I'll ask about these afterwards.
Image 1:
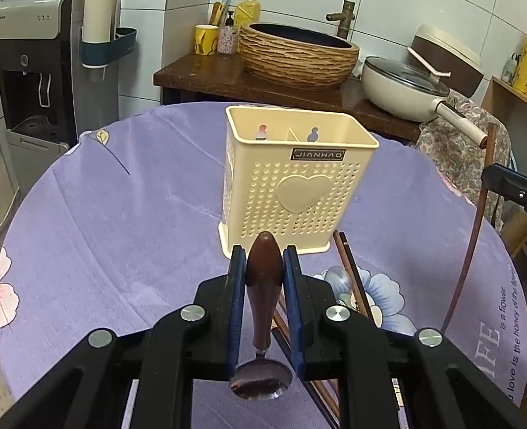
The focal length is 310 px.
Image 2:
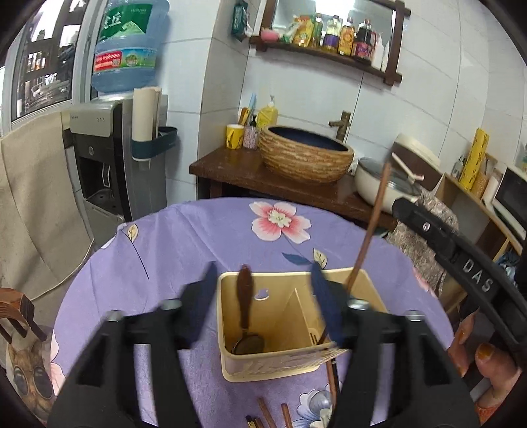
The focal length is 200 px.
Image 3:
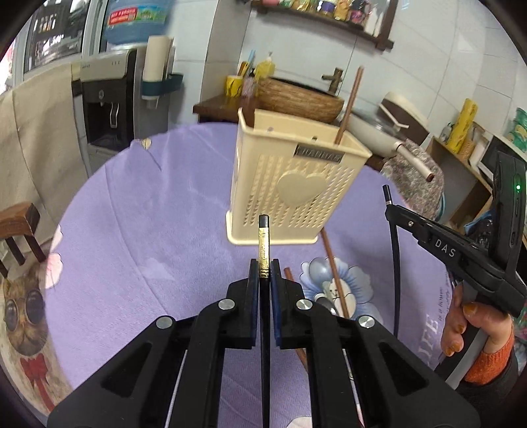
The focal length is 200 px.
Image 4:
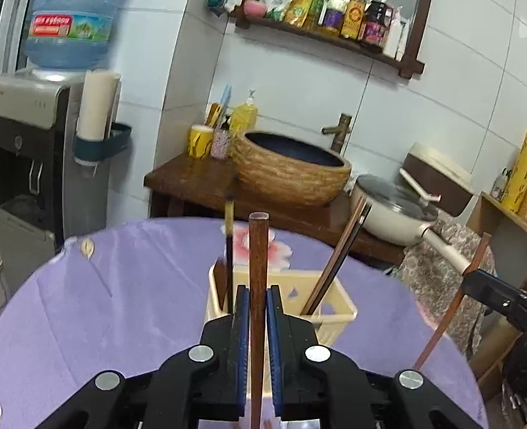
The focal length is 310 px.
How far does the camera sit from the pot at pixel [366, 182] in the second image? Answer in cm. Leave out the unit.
63.5
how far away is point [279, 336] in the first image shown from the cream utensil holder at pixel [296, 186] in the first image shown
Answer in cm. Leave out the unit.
14.5
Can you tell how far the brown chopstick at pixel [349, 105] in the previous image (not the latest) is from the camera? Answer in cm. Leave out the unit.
22.8
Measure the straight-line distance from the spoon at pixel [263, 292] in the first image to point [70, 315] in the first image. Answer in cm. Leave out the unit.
23.9
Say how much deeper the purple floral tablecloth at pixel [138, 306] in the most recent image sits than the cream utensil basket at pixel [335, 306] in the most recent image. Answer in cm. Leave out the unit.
8.8
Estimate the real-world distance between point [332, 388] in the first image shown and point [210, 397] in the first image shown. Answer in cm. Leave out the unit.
10.9
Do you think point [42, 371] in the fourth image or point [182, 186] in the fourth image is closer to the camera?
point [42, 371] in the fourth image
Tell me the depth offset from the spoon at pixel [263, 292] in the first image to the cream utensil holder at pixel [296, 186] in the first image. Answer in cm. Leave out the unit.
16.5
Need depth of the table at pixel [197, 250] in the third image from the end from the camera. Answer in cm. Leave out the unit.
36.2
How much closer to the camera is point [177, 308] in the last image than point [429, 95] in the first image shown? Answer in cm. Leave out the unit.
26.5
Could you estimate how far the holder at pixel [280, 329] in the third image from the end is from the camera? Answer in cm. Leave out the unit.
19.8
